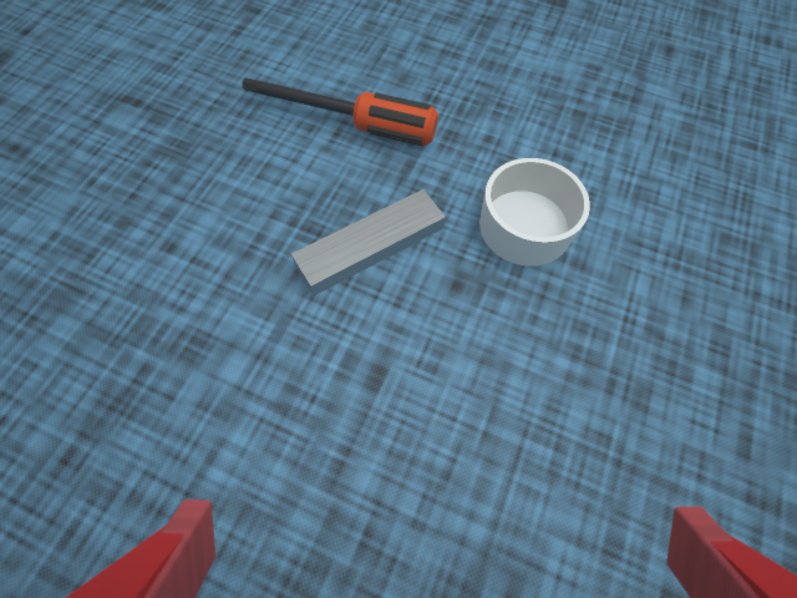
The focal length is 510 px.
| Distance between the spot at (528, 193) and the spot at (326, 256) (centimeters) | 12 centimeters |
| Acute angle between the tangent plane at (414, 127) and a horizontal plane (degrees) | 67° |
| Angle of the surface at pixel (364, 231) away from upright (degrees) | 90° |
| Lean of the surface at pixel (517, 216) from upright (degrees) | 90° |
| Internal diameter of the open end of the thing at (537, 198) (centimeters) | 5 centimeters |
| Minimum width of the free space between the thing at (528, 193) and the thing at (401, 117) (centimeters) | 5 centimeters |
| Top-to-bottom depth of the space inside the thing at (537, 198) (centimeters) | 2 centimeters |
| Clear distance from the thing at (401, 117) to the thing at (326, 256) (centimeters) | 3 centimeters |
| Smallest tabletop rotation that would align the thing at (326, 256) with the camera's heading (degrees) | 56° |
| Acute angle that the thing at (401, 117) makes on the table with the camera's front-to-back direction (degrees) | 76° |
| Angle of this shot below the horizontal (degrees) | 63° |
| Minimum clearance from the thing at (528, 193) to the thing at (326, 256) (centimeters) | 2 centimeters |
